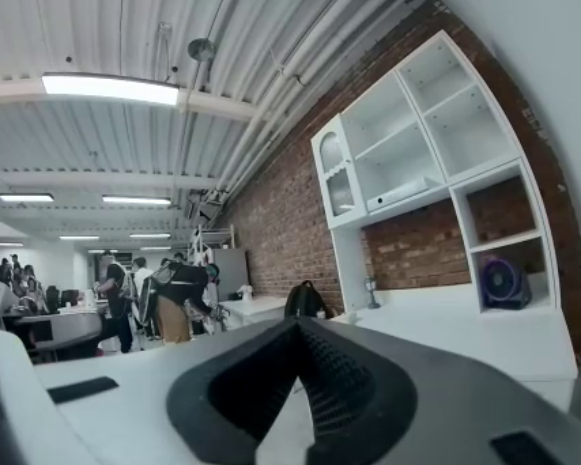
1. Estimate how far from the lens the surface at (x=207, y=117) is. (in cm) Format: JSON
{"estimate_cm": 231}
2. Looking at this photo, what's the depth of the surface at (x=399, y=117), in cm? Format: JSON
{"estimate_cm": 103}
3. Is the camera closer to the surface at (x=185, y=127) than to the surface at (x=476, y=218)? Format: JSON
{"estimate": false}
4. Need depth of the surface at (x=474, y=144) from the camera. (in cm) Format: JSON
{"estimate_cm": 73}
